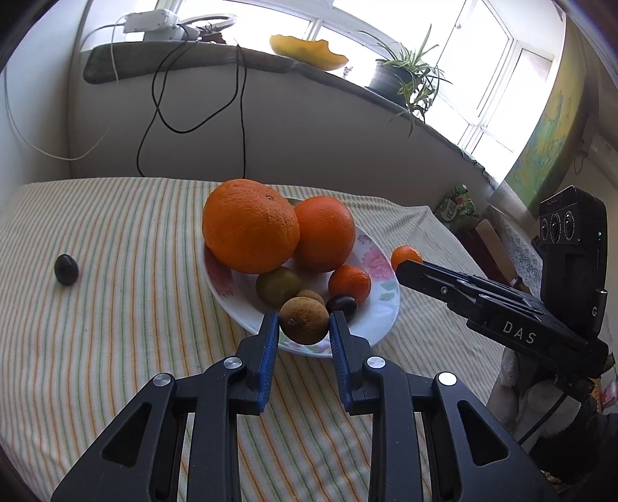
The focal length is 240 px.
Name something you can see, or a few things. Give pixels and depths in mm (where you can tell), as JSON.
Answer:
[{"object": "small mandarin", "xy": [349, 282], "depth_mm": 185}, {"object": "brown kiwi-like fruit", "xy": [304, 320], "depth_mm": 110}, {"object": "green fruit", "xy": [278, 286], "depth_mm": 167}, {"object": "striped tablecloth", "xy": [116, 309], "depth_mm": 130}, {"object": "dark plum", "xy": [340, 305]}, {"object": "flowered plate", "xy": [381, 315], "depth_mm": 183}]

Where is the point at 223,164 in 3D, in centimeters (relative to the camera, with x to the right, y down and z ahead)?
(-16.9, -19.1, 44.9)

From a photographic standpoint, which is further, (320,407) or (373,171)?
(373,171)

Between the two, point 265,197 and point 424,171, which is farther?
point 424,171

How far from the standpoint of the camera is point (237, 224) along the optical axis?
13.7 cm

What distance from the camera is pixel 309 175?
1.798 feet

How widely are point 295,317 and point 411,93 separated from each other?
511 millimetres

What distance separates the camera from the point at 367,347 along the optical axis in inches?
3.40

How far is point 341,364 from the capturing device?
0.080 m

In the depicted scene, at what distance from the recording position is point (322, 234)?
0.185 m

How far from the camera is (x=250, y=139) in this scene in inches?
17.01

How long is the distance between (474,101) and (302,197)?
1.968 meters

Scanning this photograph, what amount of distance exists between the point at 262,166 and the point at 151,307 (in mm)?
418

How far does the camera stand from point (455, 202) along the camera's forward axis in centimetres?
73.5

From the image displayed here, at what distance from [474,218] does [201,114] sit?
916 mm

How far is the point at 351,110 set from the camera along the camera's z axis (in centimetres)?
44.6

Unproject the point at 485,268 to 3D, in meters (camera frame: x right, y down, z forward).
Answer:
(0.643, 0.044, 0.663)

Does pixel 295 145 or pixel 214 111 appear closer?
pixel 214 111
